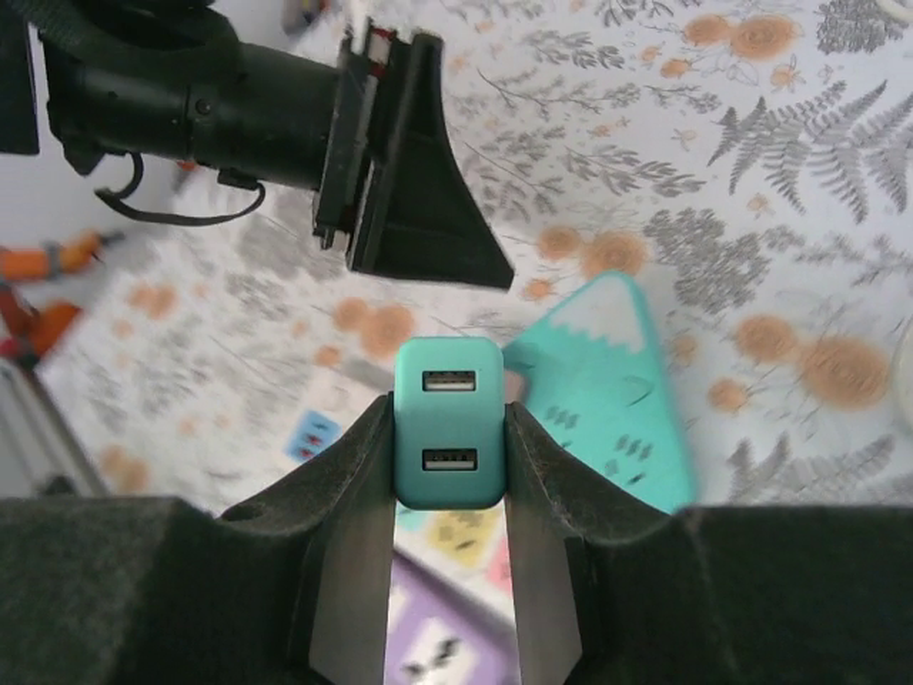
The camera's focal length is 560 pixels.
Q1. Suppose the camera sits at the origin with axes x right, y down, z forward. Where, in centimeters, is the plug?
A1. (-0.2, 2.0, 12.5)

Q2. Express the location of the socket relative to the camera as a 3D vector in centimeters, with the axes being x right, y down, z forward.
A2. (7.9, 2.5, 30.1)

